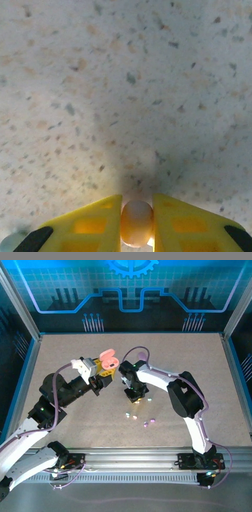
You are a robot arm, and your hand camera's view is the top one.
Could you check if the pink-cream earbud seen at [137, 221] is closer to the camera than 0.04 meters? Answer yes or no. No.
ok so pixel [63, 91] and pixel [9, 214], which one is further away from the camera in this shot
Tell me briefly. Probably pixel [9, 214].
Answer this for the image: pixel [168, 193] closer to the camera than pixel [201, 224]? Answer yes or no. No.
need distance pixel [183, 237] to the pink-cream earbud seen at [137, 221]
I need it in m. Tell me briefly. Straight line: 0.031 meters.
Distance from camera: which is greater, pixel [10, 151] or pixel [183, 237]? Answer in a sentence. It would be pixel [10, 151].
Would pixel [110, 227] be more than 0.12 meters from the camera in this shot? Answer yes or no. No.
